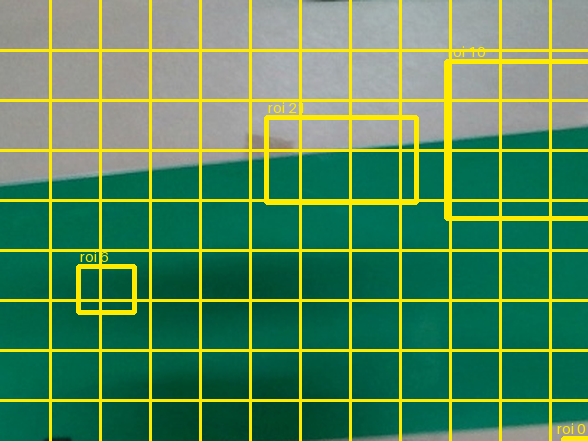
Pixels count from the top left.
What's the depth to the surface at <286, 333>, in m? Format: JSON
{"answer_m": 0.28}
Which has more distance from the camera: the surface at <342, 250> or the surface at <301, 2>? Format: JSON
{"answer": "surface at <301, 2>"}
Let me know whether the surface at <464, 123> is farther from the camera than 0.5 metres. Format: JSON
{"answer": false}
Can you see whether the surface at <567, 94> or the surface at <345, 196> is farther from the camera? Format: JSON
{"answer": "surface at <567, 94>"}
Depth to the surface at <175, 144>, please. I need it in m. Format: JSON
{"answer_m": 0.34}
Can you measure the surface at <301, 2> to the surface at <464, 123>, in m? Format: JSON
{"answer_m": 0.12}
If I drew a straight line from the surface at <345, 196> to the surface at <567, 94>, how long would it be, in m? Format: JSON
{"answer_m": 0.16}
